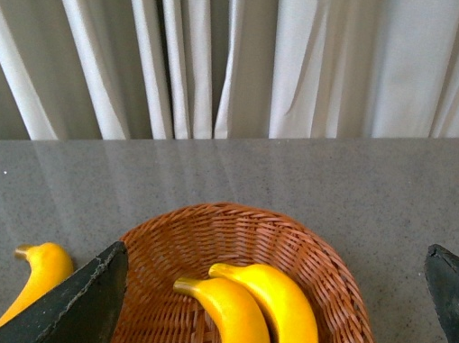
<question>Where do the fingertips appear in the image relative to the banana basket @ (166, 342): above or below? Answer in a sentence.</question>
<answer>The fingertips appear above the banana basket @ (166, 342) in the image.</answer>
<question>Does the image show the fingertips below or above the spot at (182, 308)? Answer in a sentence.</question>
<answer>The fingertips appear above the spot at (182, 308) in the image.</answer>
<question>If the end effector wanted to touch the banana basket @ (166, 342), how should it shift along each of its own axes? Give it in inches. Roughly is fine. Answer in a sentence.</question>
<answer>I can touch the banana basket with my fingertips by moving 3 in left, 9 in down and 5 in forward.</answer>
